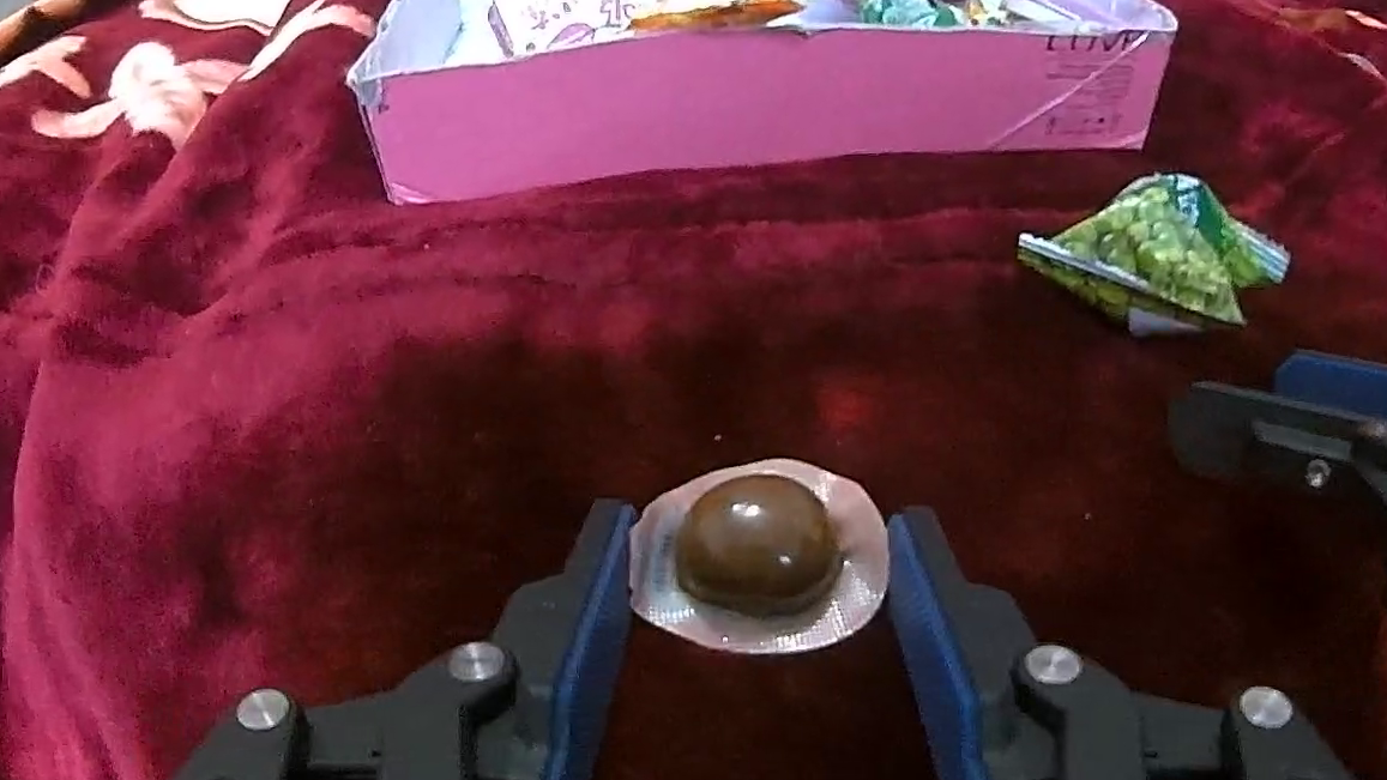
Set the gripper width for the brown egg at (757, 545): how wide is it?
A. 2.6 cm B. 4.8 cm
A

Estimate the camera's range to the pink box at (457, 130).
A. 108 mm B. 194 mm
B

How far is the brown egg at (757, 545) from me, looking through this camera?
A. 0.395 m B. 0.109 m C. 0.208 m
B

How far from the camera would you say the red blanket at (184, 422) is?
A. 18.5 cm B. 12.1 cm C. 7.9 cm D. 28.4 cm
B

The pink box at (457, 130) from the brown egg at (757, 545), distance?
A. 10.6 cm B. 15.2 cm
B

